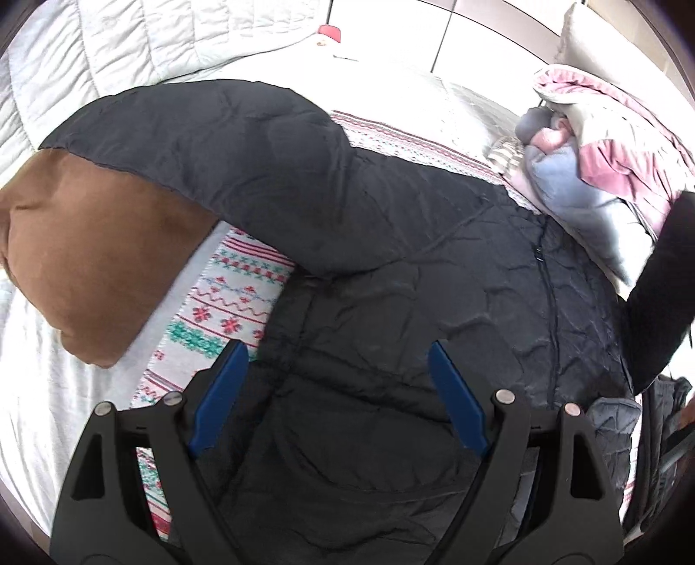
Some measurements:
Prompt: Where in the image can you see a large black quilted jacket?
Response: 391,283

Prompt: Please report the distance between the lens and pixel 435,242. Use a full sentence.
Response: From the viewpoint of this photo, pixel 435,242 is 10.6 in away.

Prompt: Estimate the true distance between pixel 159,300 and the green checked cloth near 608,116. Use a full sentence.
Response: I can't tell, because I don't see any green checked cloth.

